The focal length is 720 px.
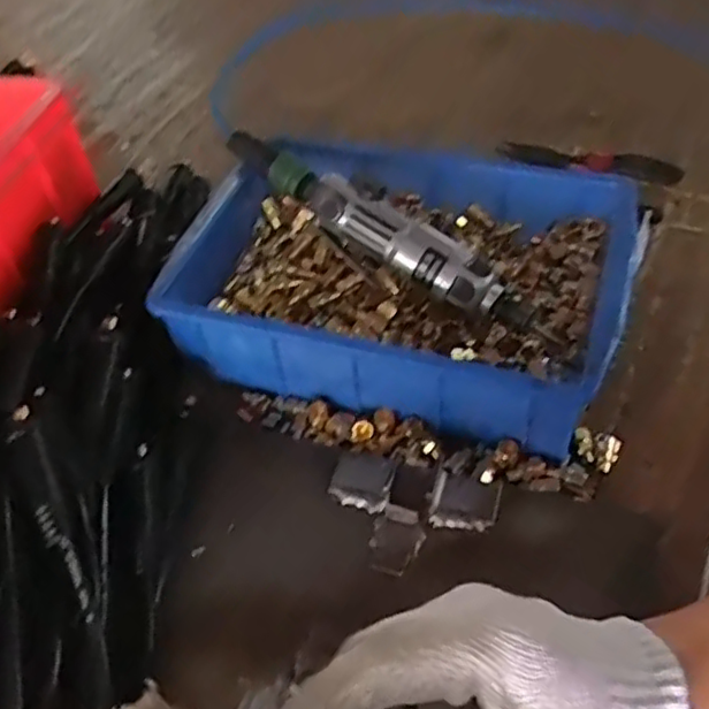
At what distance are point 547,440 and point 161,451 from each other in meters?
0.238

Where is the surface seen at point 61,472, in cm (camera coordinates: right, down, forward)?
(-16.2, 6.5, 40.0)

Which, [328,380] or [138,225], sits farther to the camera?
[138,225]

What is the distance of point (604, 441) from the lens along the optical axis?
45.7 centimetres

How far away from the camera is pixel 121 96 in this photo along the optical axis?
806 millimetres

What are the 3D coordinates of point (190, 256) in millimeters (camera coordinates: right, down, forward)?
(-112, -67, 496)

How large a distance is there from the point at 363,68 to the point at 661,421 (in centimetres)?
55.0

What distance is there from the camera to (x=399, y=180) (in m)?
0.578

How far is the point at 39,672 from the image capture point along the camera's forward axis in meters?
0.345

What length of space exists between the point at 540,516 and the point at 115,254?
35.2cm

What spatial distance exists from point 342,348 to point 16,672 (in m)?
0.236

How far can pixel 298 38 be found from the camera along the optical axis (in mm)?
820

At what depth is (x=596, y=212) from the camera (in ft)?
1.686

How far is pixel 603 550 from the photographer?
41.5cm

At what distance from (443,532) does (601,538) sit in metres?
0.091

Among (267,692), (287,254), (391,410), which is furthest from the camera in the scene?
(287,254)

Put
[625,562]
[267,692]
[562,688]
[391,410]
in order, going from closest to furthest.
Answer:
[562,688], [267,692], [625,562], [391,410]

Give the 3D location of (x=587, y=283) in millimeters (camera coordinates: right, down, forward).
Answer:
(157, -48, 490)

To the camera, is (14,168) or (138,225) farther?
(138,225)

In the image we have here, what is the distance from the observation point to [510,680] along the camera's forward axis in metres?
0.259

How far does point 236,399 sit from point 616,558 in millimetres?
267

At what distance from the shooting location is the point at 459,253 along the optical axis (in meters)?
0.481

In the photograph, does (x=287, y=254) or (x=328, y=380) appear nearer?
(x=328, y=380)
